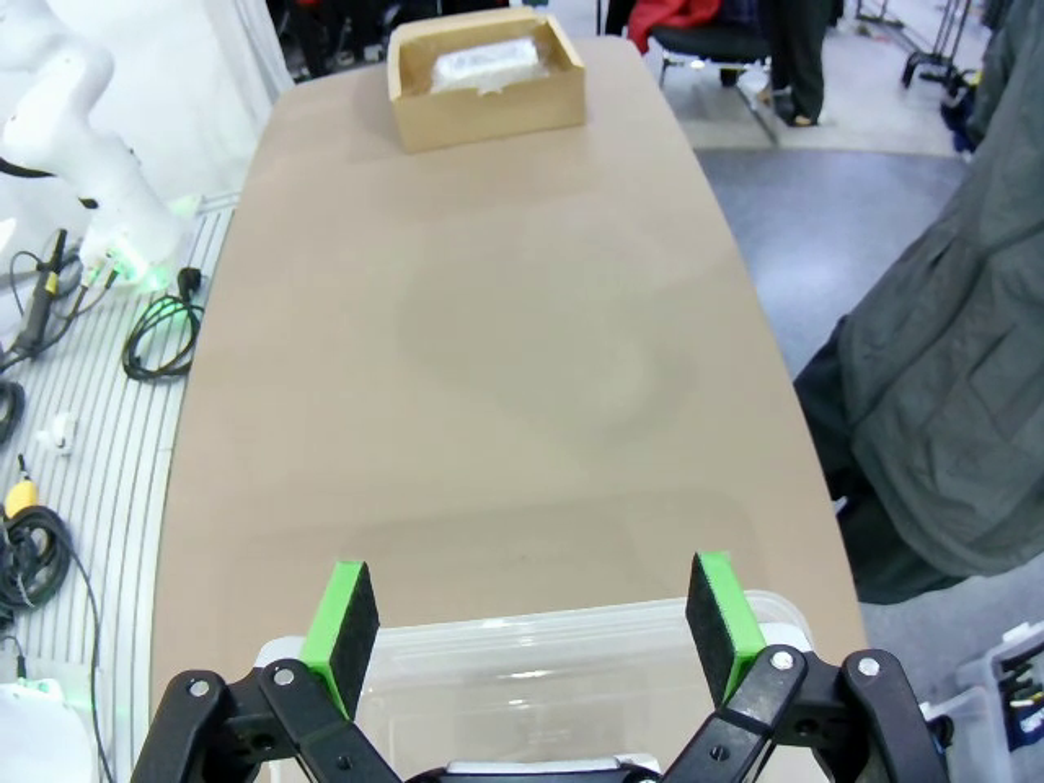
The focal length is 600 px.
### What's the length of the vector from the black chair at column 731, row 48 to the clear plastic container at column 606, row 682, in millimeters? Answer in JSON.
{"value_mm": 2186}

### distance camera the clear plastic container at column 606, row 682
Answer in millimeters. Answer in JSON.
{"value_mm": 397}

